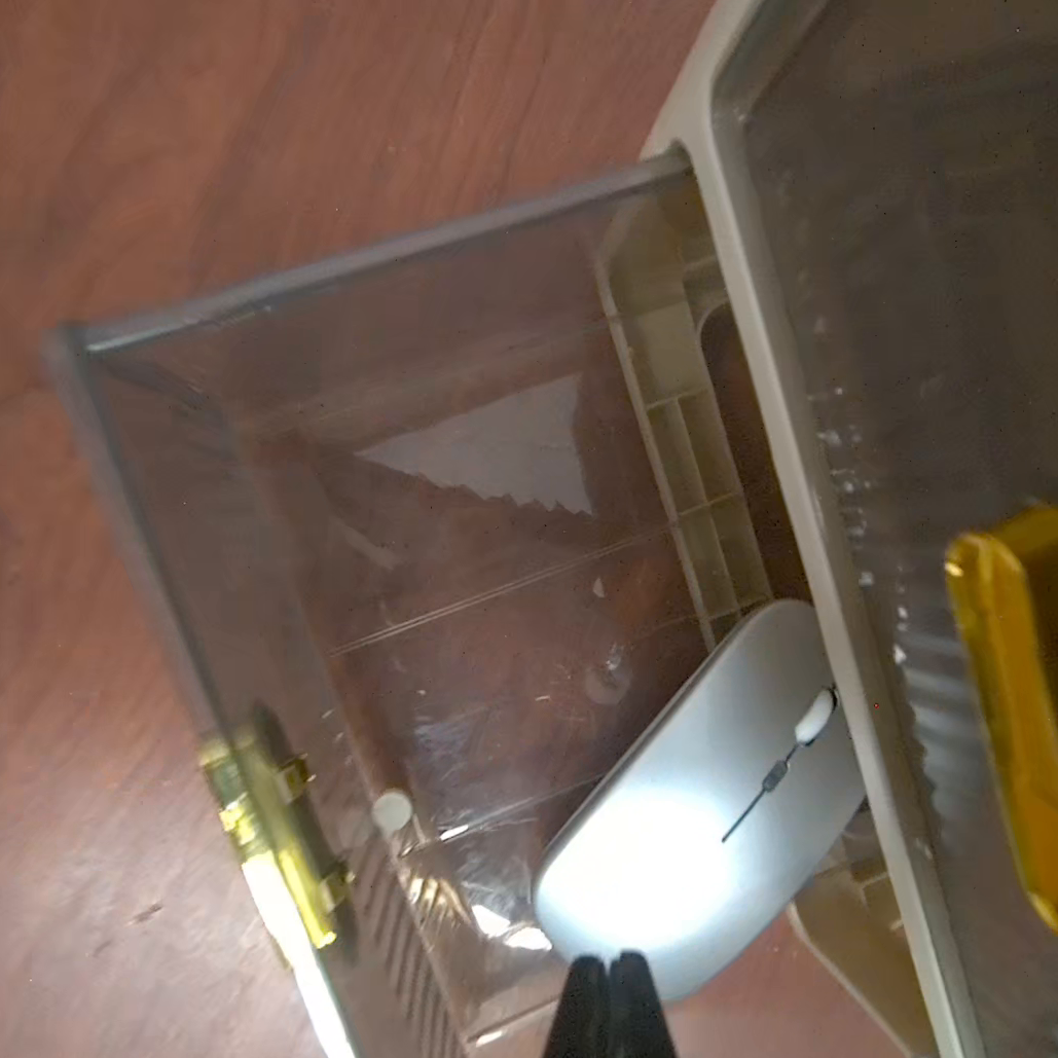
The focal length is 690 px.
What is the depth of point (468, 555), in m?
0.192
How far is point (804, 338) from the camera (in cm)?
11.3
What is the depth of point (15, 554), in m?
0.167
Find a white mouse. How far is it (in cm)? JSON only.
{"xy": [699, 836], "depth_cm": 17.4}
